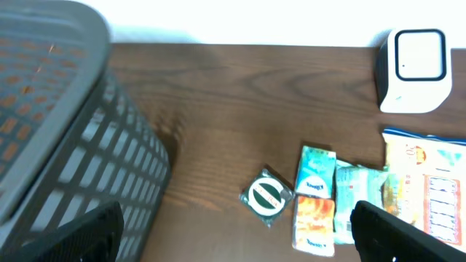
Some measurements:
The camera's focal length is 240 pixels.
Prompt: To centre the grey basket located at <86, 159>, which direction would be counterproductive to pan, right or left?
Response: Right

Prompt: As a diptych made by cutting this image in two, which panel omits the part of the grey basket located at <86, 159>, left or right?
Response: Right

